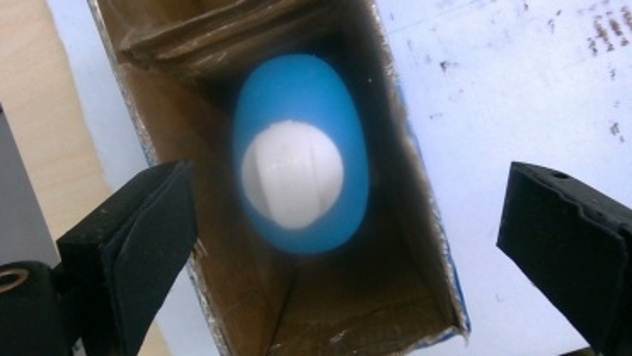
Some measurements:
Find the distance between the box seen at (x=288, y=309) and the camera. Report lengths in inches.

Looks like 9.0 in.

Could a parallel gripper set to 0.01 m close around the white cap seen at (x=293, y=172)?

No.

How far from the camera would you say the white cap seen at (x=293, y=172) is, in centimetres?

Estimated at 11.0 cm.

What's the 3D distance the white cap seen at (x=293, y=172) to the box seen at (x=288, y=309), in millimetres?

It's about 151 mm.

